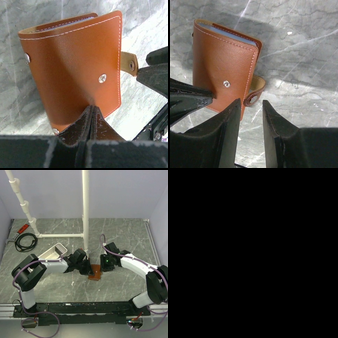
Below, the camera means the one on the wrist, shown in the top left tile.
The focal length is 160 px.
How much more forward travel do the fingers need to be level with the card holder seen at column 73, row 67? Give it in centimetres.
0.6 cm
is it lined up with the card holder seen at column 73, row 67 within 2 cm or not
nope
